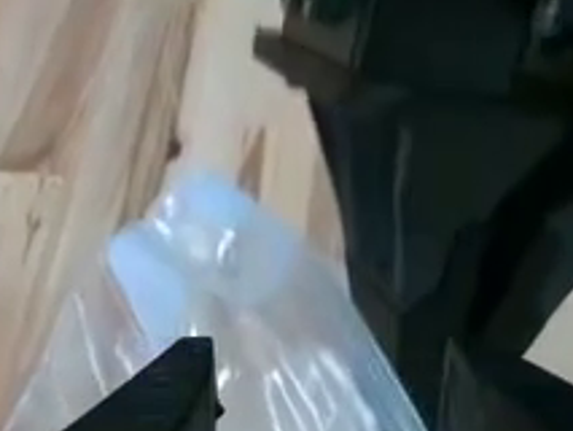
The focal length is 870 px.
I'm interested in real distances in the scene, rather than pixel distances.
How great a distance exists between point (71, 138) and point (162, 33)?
0.192ft

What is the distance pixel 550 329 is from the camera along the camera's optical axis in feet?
0.903

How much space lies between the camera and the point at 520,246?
5.98 inches

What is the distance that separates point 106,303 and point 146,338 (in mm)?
20

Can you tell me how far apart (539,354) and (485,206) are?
5.49 inches

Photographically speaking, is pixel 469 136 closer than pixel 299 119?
Yes

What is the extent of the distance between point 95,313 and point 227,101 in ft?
0.310

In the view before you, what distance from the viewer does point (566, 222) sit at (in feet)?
0.487

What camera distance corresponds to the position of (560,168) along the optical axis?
146 millimetres

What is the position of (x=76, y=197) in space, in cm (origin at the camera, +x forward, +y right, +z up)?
(31.0, -7.6, 0.6)

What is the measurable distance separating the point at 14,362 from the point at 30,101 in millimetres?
107

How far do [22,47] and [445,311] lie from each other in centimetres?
24.9

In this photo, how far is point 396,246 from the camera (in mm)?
148

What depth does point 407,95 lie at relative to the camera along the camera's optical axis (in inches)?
5.18

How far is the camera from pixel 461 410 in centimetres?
9.3

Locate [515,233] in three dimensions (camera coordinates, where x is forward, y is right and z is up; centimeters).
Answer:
(15.2, 3.9, -0.3)

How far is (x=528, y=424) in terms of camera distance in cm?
7.8

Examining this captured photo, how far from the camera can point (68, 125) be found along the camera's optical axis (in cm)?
32.5

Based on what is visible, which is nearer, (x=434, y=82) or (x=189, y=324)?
(x=434, y=82)

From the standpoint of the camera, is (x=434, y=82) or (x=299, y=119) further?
(x=299, y=119)

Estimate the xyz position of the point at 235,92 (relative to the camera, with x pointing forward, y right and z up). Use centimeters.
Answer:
(32.7, -2.0, 4.6)
